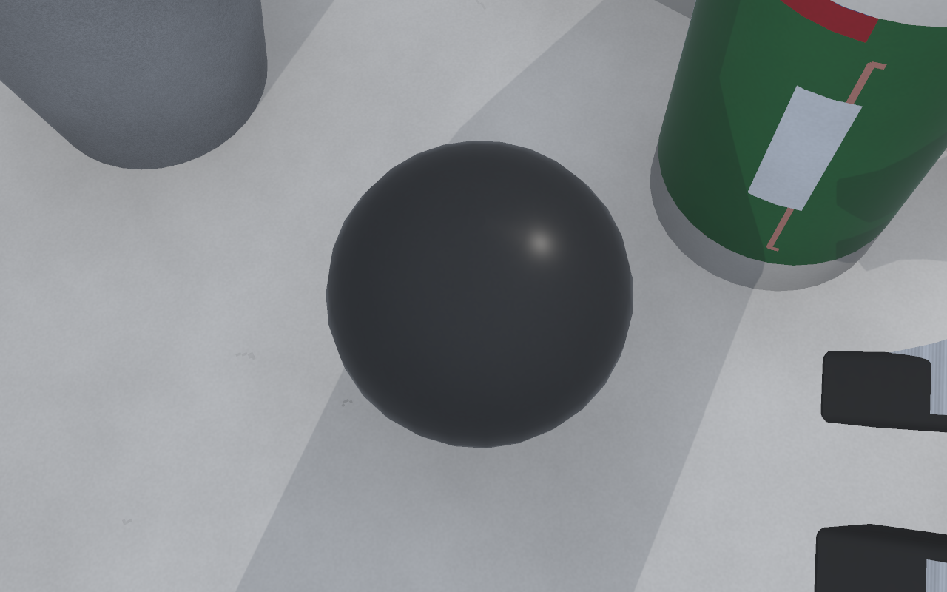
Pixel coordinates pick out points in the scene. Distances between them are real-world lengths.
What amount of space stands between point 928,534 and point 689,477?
105mm

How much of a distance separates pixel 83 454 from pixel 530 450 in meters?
0.11

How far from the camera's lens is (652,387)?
0.772ft

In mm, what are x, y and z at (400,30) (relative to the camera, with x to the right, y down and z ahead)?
(-22, -79, 283)

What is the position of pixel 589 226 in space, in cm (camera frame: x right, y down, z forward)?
(2.3, -1.4, 18.8)

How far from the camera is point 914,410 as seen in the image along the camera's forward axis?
4.47 inches

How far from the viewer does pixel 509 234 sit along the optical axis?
0.18 meters

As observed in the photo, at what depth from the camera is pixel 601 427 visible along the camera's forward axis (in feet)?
0.76

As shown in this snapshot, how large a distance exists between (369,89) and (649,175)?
0.275 ft

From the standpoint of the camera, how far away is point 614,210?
25.6 centimetres

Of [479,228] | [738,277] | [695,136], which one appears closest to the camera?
[479,228]

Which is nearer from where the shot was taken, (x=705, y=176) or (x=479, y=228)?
(x=479, y=228)

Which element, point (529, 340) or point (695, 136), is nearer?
point (529, 340)

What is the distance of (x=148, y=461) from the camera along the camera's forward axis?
0.756ft

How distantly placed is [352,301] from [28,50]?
0.09 meters

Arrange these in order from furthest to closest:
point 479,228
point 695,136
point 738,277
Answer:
point 738,277, point 695,136, point 479,228

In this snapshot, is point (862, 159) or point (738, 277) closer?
point (862, 159)

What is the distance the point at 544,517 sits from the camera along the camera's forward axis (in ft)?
0.73

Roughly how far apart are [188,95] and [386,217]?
0.08 metres

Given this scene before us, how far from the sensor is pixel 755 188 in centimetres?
20.8

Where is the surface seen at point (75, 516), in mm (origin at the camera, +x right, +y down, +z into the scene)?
(-94, 52, 225)

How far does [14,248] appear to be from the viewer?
0.26 meters

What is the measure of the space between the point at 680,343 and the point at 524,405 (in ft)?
0.23
